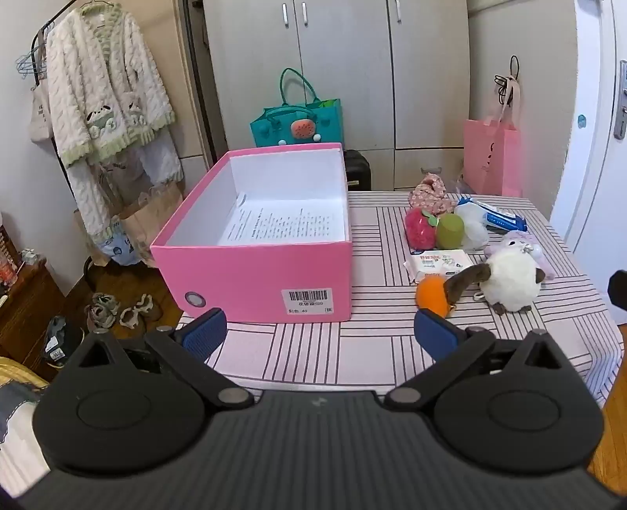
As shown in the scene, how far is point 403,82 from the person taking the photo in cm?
100.2

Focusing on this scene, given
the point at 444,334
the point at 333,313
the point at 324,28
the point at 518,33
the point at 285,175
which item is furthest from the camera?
the point at 324,28

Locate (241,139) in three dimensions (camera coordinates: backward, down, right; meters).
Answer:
(-1.139, -0.429, -0.312)

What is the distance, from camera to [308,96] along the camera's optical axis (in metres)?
1.04

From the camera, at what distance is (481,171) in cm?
89.4

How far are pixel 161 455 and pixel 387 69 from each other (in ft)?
3.98

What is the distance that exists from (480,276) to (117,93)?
124.1cm

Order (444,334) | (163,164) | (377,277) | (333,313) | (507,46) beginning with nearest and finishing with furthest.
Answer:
1. (444,334)
2. (333,313)
3. (377,277)
4. (507,46)
5. (163,164)

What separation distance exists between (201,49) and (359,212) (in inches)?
43.15

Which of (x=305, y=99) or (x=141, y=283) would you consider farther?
(x=141, y=283)

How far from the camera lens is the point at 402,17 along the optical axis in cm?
84.0

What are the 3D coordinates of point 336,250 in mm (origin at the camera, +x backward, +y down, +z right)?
(-252, 7, 17)

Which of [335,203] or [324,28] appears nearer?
[335,203]

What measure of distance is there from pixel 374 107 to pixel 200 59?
2.618 ft

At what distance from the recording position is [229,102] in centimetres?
104.6

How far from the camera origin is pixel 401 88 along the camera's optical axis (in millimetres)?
1017

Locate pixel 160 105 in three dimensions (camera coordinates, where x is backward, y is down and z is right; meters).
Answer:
(-1.002, -0.571, -0.652)

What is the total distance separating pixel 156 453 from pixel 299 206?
0.49m

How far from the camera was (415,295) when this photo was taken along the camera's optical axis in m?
0.31

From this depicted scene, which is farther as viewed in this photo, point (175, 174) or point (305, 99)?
point (175, 174)

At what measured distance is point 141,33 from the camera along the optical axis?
2.721 ft

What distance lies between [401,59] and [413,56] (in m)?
0.05

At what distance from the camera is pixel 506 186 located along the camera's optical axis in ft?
2.46
